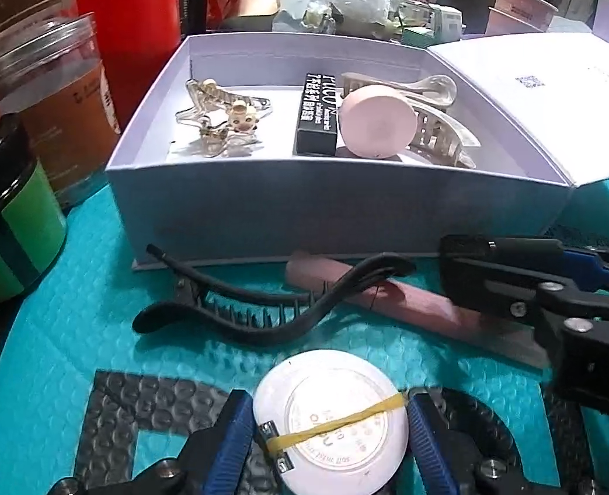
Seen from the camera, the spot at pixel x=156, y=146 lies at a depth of 19 centimetres.
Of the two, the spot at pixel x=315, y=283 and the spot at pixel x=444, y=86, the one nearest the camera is the spot at pixel x=315, y=283.
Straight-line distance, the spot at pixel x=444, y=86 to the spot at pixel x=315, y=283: 20 centimetres.
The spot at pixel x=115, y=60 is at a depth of 20 centimetres.
